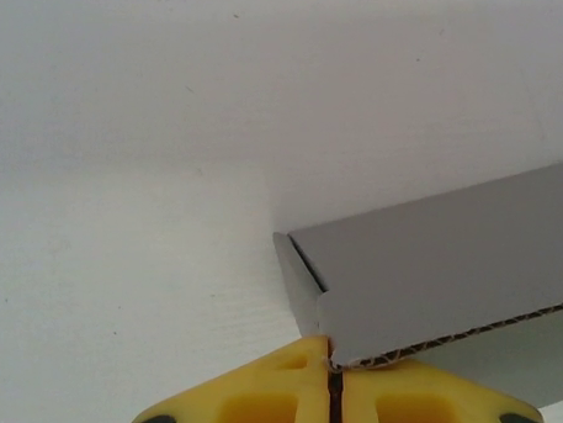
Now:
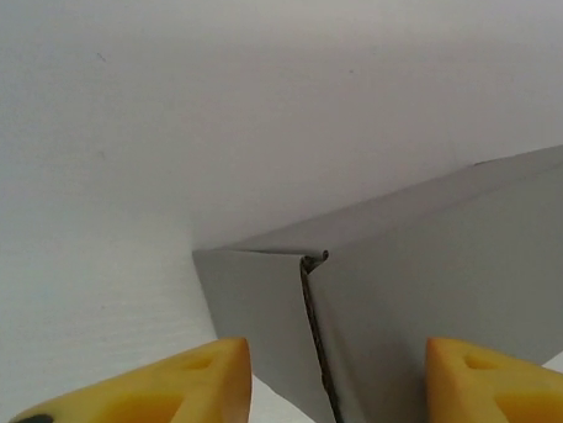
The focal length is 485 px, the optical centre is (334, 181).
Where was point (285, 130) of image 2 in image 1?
[346, 125]
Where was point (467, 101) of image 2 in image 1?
[543, 65]
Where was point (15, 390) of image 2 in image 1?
[152, 356]
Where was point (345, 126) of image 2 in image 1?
[406, 113]
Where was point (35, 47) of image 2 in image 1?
[134, 91]
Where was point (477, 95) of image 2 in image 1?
[555, 56]
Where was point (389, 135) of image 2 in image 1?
[454, 114]
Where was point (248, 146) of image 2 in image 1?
[313, 145]
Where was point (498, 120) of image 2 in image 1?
out of view
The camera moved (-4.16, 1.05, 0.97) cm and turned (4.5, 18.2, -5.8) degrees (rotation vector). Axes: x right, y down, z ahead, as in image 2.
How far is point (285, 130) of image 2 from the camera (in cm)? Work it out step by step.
Match in image 1: (346, 125)
Lens distortion: small
Without the rotation = (346, 125) rotated by (-4.5, -18.2, 5.8) degrees = (192, 156)
Disparity in x = 192 − 285 = -93 px
Pixels from centre = 192 − 334 = -142 px
Depth = (focal length × move right − pixels from centre × move ahead) ÷ disparity = (485 × (-4.16) − (-142) × 0.97) ÷ (-93) = (-2017.6 − (-137.74)) ÷ (-93) = -1879.86 ÷ (-93) = 20.2 cm
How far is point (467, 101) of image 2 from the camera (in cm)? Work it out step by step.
Match in image 1: (543, 65)
Lens distortion: small
Without the rotation = (543, 65) rotated by (-4.5, -18.2, 5.8) degrees = (384, 125)
Disparity in x = 384 − 467 = -83 px
Pixels from centre = 384 − 334 = 50 px
Depth = (focal length × move right − pixels from centre × move ahead) ÷ disparity = (485 × (-4.16) − 50 × 0.97) ÷ (-83) = (-2017.6 − 48.5) ÷ (-83) = -2066.1 ÷ (-83) = 24.9 cm
